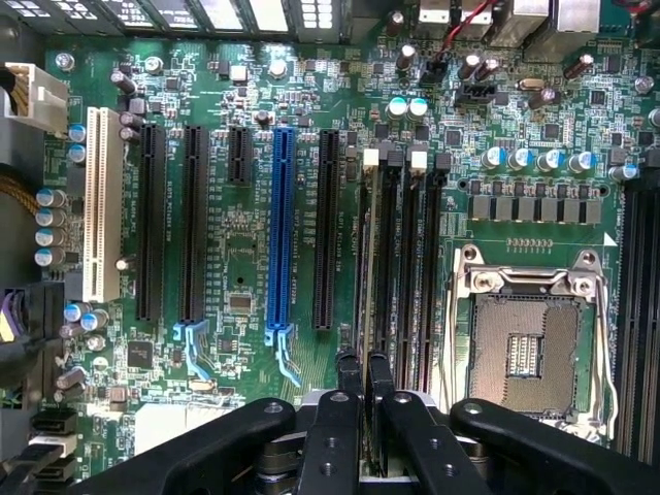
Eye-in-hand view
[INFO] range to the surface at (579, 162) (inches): 7
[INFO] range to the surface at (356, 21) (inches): 7
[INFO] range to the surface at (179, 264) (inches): 7
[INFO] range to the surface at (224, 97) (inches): 7
